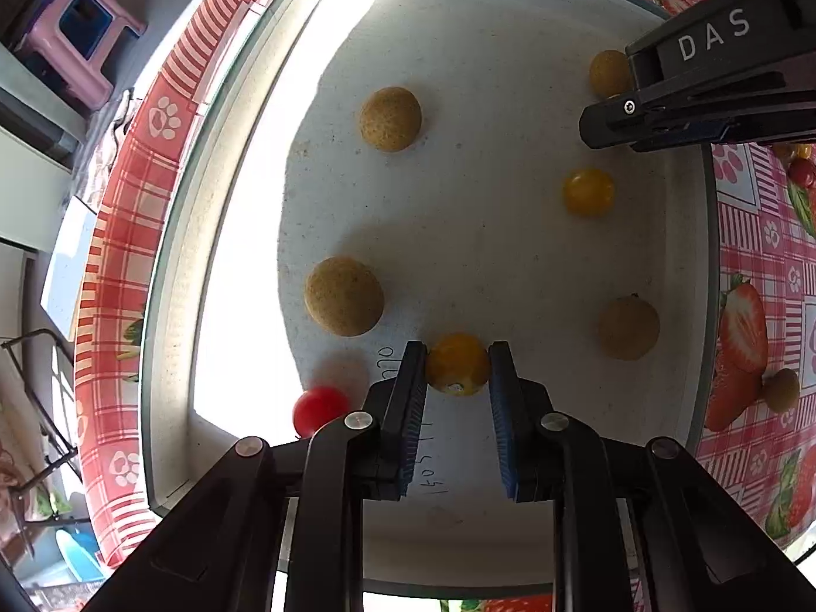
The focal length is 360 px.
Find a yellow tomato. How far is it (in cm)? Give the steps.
Location: (457, 364)
Edge pixels: (458, 332), (458, 396)
Span in pixels = 396 - 332 = 64 px
Actual span ≈ 2.2 cm
Distance from the camera = focal length * actual span / span in pixels = 360 * 2.2 / 64 = 12.4 cm
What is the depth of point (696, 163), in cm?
13.9
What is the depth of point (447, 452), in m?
0.125
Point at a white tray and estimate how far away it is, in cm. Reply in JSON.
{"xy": [232, 187], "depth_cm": 13.4}
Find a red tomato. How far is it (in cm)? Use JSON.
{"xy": [318, 409], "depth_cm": 10.7}
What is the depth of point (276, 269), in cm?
12.8
